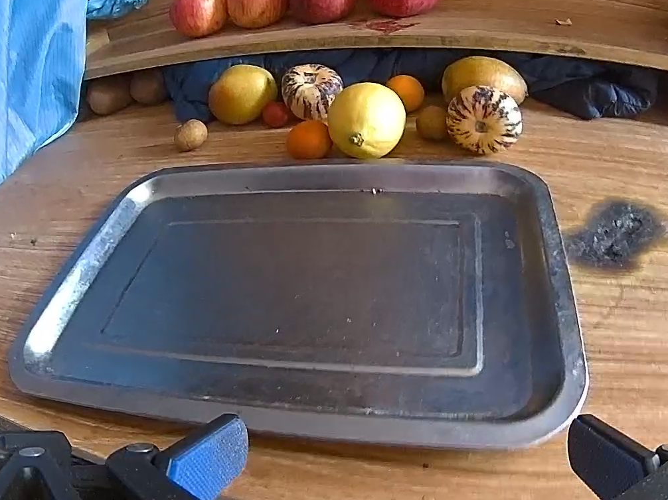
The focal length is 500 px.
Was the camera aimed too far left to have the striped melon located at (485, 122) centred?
yes

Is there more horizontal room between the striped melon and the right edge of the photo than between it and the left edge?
no

